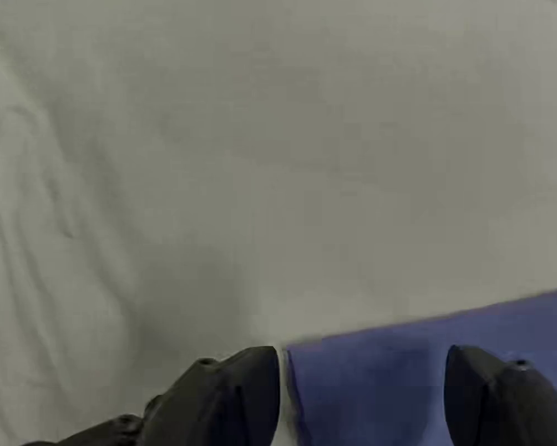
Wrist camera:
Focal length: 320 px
By my estimate, the surface at x=367, y=95 is 19.0 cm from the camera.
Of the surface at x=476, y=118 and the surface at x=195, y=23, the lower depth value goes to the surface at x=476, y=118.
The distance from the surface at x=320, y=53 to the surface at x=195, y=23 is 12.0 cm.
Of the surface at x=320, y=53 and the surface at x=264, y=133, the one nearer the lens is the surface at x=264, y=133.
Relative to the camera, the surface at x=508, y=68 sits at a depth of 20.7 cm.
The camera is separated from the surface at x=184, y=155 by 17.9 cm.
